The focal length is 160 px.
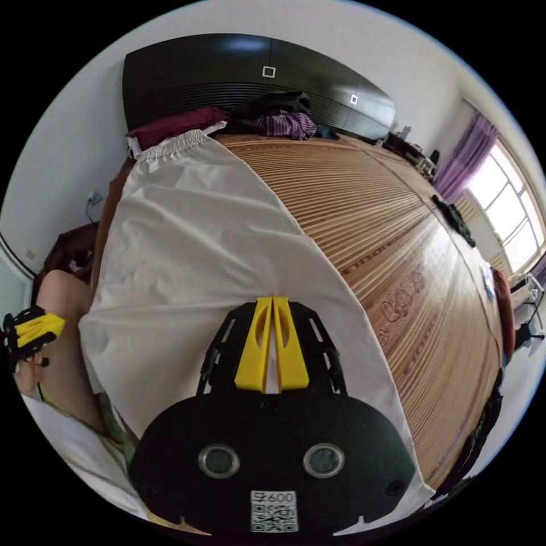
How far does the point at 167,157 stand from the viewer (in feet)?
1.510

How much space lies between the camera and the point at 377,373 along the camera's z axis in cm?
28.2

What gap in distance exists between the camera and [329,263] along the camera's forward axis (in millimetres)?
357

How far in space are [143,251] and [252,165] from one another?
1.912ft

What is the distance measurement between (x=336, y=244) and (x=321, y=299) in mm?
245

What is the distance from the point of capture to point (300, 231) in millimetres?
389

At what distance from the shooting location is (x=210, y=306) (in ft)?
1.016

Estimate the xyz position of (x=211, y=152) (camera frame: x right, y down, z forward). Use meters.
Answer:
(-0.225, -0.497, 0.481)

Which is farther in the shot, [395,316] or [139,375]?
[395,316]

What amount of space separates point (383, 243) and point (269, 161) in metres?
0.630

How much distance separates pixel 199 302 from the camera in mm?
310

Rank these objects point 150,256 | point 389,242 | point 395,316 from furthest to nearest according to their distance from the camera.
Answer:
point 389,242 > point 395,316 > point 150,256

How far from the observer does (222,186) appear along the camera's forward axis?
0.424 metres

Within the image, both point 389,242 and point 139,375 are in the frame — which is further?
point 389,242

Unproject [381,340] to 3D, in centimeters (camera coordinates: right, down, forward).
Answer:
(30.6, 16.2, 36.3)

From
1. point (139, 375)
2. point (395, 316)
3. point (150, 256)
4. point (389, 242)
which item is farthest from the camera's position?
point (389, 242)

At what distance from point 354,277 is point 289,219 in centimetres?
25.4

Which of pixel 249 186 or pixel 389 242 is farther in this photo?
pixel 389 242

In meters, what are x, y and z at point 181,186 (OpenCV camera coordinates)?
(-0.279, -0.299, 0.413)

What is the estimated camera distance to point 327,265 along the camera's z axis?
0.356 meters

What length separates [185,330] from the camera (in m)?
0.283

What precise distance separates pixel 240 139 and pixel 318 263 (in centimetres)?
98.8

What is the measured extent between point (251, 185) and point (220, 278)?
0.977 feet
